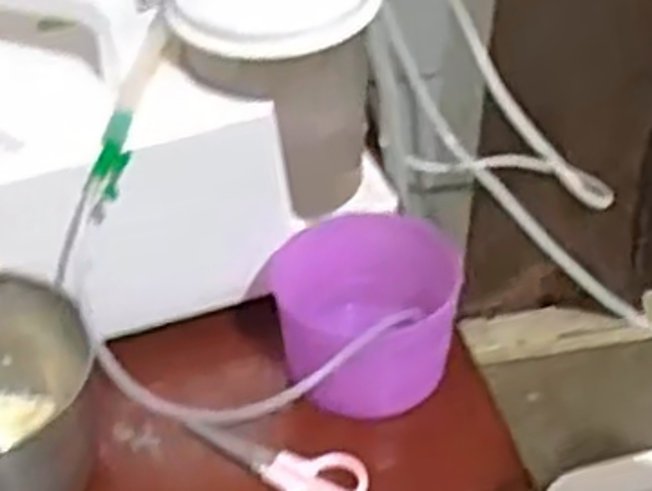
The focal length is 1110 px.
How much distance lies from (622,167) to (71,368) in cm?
74.0

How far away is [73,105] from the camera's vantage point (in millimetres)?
631

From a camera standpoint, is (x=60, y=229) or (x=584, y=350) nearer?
(x=60, y=229)

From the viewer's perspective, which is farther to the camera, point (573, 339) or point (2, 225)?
point (573, 339)

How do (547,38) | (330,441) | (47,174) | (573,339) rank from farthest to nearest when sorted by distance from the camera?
1. (573,339)
2. (547,38)
3. (330,441)
4. (47,174)

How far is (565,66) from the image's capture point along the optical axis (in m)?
1.145

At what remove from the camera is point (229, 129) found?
631 millimetres

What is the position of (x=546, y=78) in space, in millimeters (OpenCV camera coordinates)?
(214, -163, 1150)

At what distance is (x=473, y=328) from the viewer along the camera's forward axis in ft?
4.348

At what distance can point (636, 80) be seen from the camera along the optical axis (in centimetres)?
115.2

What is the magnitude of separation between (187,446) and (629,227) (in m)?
0.721

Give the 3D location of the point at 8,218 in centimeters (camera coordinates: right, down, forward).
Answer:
(-17.7, -1.6, 60.5)

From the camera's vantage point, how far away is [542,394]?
1.245 m

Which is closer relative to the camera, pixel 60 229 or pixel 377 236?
pixel 60 229

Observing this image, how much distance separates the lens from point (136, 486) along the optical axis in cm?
63.9

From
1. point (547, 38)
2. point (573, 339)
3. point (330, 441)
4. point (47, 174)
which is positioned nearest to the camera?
point (47, 174)

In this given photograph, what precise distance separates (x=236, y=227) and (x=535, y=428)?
2.238 ft

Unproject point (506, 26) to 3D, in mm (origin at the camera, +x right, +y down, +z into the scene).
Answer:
(172, -212, 1132)

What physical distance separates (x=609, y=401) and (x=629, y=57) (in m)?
0.357

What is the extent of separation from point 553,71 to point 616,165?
12.8cm

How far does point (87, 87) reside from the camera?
643 millimetres

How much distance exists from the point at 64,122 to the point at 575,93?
668 millimetres

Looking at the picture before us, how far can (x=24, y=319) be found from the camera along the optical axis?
2.060ft
